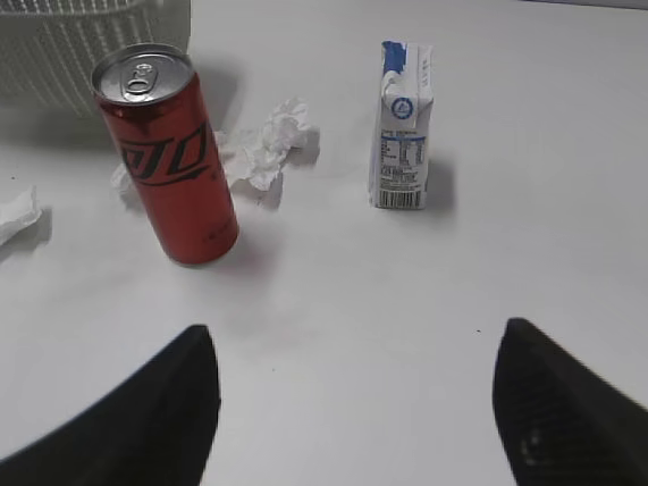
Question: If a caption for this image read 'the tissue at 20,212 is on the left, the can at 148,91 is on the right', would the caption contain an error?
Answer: no

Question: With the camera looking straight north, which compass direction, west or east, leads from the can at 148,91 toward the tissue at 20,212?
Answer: west

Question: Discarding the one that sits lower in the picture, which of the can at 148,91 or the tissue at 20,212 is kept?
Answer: the can

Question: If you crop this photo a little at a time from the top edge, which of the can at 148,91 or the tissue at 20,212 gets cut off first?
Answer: the can

